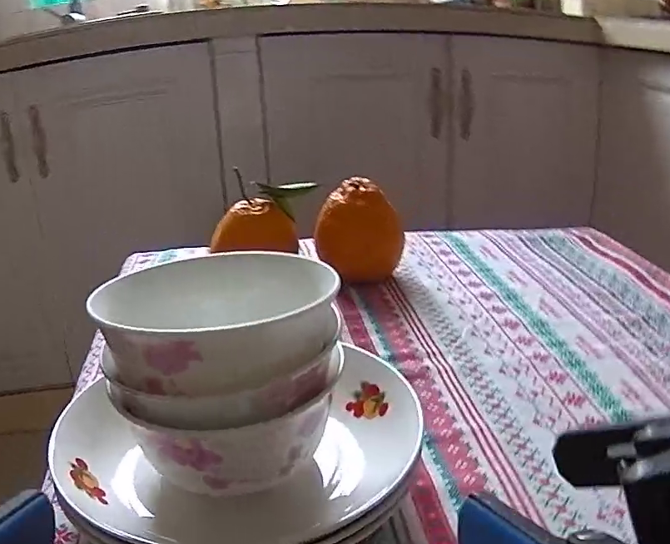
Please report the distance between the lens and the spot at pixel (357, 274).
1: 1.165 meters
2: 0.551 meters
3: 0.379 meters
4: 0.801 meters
2
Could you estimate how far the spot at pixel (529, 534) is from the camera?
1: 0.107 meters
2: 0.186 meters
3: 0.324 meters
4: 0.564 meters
1
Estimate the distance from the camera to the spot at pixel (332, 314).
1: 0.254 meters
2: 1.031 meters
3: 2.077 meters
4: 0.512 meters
1
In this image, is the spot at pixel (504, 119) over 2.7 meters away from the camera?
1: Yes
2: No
2
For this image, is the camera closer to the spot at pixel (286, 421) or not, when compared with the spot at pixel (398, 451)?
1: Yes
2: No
1
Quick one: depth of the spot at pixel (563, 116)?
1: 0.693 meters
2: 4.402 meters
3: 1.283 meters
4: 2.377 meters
3
